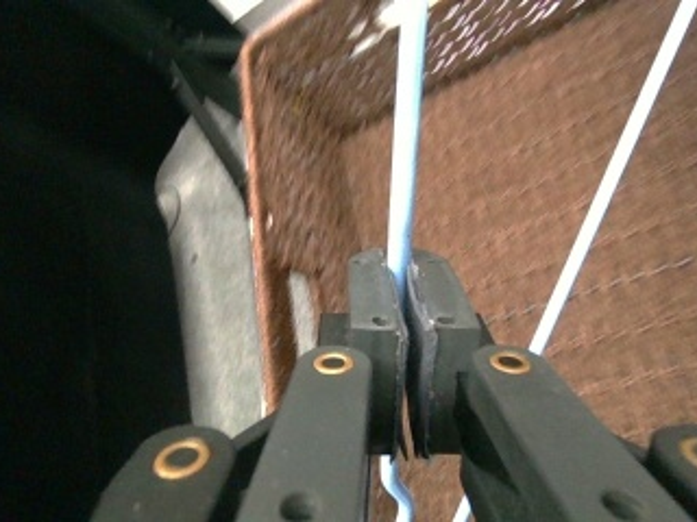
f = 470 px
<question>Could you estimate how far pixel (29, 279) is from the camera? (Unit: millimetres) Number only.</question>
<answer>373</answer>
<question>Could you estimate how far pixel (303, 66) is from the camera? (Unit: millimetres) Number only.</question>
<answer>313</answer>
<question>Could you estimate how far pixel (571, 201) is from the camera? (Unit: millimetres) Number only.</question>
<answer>284</answer>
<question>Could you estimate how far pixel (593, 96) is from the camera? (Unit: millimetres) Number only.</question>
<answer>292</answer>
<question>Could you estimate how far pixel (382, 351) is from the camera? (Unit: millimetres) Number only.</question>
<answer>79</answer>
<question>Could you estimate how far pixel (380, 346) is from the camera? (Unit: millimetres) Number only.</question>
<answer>79</answer>
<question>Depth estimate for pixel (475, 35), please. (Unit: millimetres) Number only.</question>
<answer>314</answer>
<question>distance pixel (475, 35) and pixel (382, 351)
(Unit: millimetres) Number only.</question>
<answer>298</answer>
